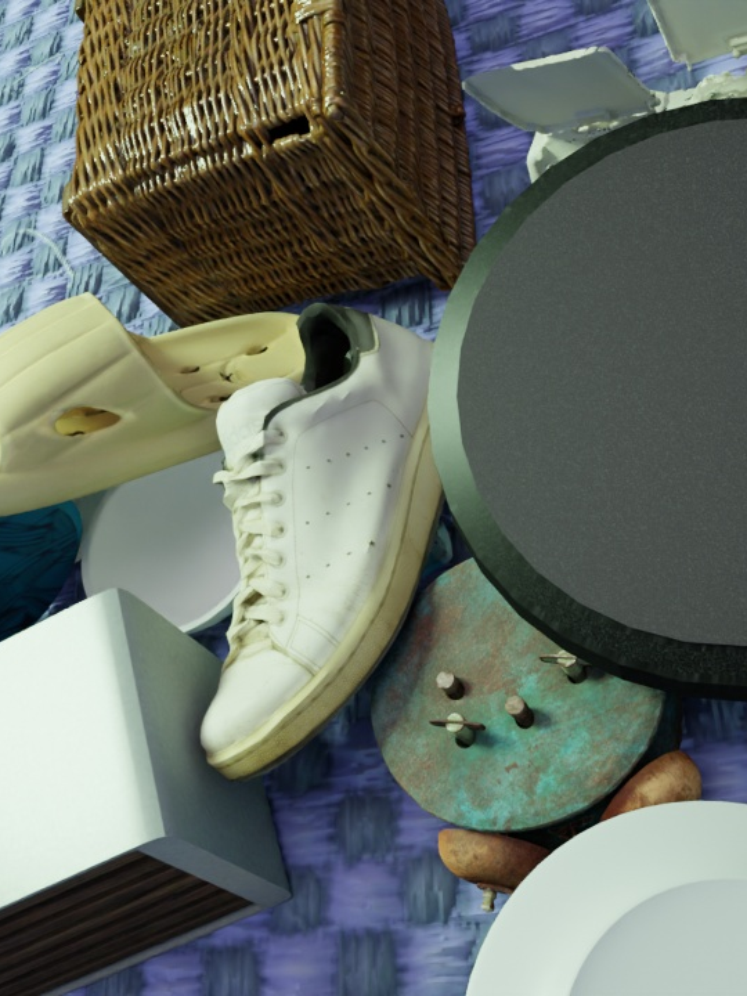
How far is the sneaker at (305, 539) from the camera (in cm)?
56.8
